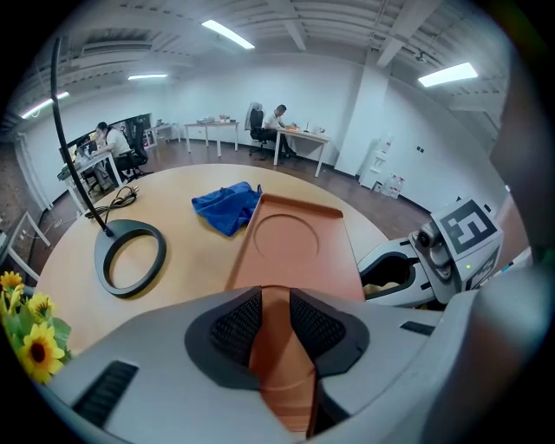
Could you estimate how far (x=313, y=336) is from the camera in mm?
75

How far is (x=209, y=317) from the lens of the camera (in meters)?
0.054

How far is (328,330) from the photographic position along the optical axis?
0.203 ft

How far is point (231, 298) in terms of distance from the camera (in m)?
0.082

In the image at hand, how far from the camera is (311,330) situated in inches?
3.03

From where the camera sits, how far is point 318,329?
7.0 cm

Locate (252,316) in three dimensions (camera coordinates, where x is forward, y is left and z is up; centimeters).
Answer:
(9.0, 2.0, -7.8)

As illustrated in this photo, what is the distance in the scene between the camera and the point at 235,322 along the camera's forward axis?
68mm

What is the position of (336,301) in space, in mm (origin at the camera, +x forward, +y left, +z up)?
(79, -42, -57)

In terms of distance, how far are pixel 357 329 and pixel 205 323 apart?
7.3 cm

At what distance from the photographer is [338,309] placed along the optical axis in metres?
0.069

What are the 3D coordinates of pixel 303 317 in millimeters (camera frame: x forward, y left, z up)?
(88, -20, -77)

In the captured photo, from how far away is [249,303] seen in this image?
86 millimetres
